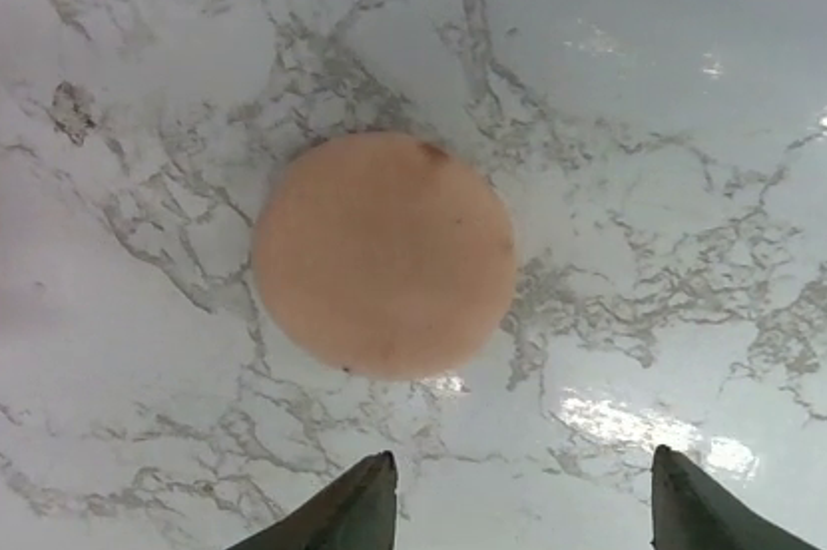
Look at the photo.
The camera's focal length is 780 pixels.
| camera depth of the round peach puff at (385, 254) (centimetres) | 17.4 |
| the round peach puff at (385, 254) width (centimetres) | 5.9 |
